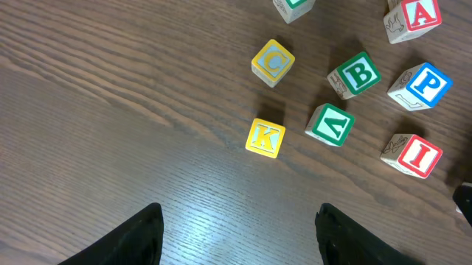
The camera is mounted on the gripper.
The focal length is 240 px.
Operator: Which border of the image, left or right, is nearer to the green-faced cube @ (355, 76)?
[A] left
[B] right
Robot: B
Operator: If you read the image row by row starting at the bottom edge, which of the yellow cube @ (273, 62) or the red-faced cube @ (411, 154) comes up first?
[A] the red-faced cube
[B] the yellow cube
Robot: A
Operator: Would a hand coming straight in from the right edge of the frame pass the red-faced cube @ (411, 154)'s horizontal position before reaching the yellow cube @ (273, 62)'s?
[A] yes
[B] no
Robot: A
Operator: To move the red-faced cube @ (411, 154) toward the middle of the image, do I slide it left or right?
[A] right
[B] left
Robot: B
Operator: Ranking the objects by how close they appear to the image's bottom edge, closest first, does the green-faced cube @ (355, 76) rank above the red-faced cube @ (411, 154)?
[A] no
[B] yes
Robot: A
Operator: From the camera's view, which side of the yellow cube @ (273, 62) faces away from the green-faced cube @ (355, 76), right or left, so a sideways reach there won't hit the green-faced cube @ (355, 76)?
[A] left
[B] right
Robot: A
